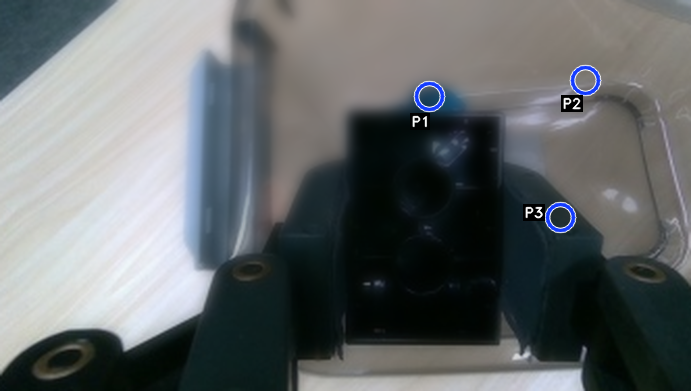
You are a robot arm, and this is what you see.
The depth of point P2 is 27.3 cm.
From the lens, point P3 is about 7.7 cm away.
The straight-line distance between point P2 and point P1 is 10.5 cm.
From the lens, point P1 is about 26.2 cm away.
